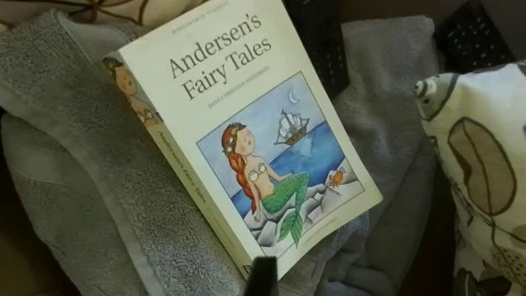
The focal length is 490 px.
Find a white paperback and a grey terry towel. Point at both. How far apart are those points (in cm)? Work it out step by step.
White paperback: pixel (217, 78), depth: about 33.5 cm
Grey terry towel: pixel (118, 221), depth: about 34.8 cm
Difference across the image: about 12.1 cm
Depth difference = 34.8 - 33.5 = 1.3 cm
Straight-line distance = sqrt(difference across the image^2 + depth difference^2) = sqrt(12.1^2 + 1.3^2) = 12.2 cm
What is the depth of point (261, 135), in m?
0.362
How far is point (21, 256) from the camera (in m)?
0.416
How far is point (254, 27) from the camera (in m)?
0.348
